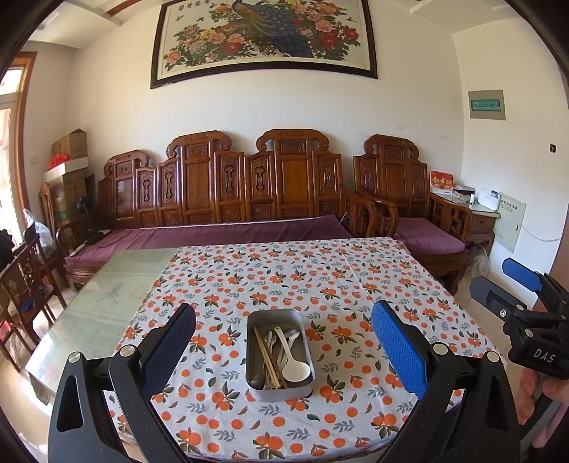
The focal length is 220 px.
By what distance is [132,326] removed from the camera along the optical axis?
47.1 centimetres

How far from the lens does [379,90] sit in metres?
1.323

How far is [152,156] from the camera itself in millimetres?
1439

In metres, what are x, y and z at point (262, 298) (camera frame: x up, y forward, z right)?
(-0.162, 0.611, -0.063)

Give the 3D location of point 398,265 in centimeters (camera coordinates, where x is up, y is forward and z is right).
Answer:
(-8.9, 74.3, 43.2)

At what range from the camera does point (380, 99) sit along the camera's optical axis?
1357 millimetres

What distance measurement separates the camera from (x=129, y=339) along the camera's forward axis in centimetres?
43.0

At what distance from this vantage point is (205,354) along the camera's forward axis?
1.396ft

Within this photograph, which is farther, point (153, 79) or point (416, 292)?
point (153, 79)

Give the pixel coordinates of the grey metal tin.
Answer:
(279, 388)

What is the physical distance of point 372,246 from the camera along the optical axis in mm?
892

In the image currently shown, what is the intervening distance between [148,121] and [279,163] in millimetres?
1159

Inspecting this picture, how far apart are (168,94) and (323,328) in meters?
1.856

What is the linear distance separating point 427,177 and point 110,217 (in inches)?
110.52

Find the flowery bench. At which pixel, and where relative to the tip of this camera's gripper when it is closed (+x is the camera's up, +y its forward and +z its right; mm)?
(356,285), offset (-101, 526, 227)

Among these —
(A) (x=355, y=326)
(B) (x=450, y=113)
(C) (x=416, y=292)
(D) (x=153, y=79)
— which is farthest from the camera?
(B) (x=450, y=113)

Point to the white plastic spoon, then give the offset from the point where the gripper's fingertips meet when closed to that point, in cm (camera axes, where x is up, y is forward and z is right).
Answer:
(294,367), offset (-21.5, 25.6, 2.1)

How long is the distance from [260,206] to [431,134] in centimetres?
165.2

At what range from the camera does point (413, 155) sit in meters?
1.492

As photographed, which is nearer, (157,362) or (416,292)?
(157,362)
